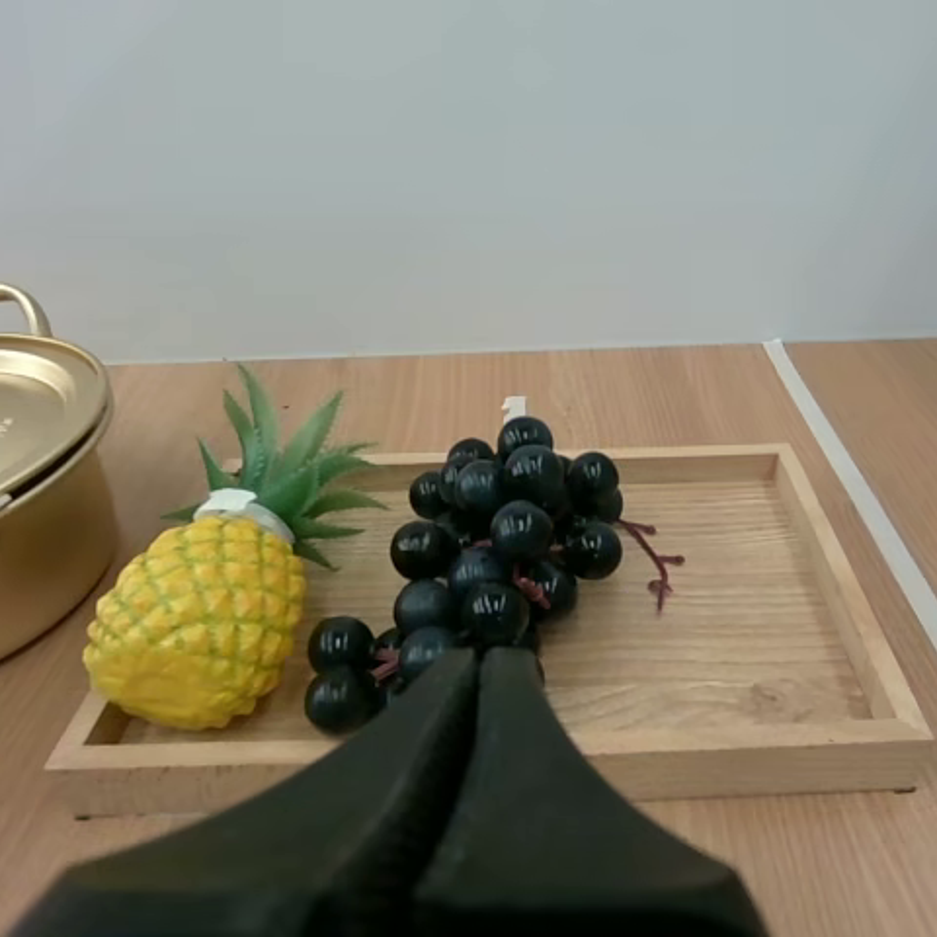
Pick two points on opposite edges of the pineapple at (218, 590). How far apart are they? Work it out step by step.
Actual span ≈ 13.4 cm
Edges: (143, 716), (339, 393)
Apparent span = sqrt((339 - 143)^2 + (716 - 393)^2) = 378 px
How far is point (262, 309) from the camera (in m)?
0.46
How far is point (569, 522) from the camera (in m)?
0.28
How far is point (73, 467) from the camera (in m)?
0.27
